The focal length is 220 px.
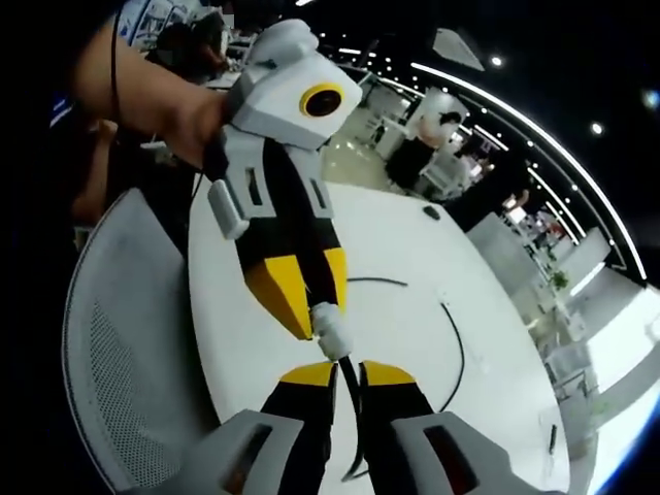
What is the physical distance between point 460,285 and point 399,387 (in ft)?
2.350

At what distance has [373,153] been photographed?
13.157 ft

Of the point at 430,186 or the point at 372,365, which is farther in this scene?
the point at 430,186

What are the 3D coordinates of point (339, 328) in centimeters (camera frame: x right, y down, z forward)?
(0.0, 3.9, 11.3)

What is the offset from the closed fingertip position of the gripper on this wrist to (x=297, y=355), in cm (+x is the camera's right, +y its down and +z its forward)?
(-6.9, 9.0, 18.0)

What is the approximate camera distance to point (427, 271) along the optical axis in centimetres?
62.2

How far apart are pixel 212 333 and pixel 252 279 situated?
234 millimetres

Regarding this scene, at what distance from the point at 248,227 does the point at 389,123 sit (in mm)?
4460

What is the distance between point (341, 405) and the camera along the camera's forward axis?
27.6 cm

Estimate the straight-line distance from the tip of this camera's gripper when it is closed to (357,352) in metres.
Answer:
0.252

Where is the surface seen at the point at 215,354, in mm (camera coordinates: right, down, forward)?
(-175, 137, 247)

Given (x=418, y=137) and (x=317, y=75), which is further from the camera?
(x=418, y=137)

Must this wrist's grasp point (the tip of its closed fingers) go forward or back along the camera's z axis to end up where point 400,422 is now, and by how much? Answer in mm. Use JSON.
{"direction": "back", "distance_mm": 75}

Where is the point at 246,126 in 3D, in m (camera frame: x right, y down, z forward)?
(-0.052, -0.072, 0.098)

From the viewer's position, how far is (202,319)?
269 millimetres

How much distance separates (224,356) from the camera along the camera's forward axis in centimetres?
25.1

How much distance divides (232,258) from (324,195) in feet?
0.926

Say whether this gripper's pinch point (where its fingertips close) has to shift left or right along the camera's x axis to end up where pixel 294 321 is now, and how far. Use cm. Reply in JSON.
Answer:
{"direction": "left", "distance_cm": 2.8}

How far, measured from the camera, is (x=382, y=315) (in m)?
0.435

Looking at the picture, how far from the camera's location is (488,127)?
4.046 metres

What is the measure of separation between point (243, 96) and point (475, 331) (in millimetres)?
728

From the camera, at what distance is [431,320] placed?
0.491 metres

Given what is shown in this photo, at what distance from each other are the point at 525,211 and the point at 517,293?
271.8 cm

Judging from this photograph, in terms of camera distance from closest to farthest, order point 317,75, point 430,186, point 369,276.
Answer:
1. point 317,75
2. point 369,276
3. point 430,186

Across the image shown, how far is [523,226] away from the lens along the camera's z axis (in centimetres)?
265.1

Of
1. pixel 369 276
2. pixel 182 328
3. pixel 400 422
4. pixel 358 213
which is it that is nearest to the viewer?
pixel 400 422

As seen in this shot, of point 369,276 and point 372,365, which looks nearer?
point 372,365
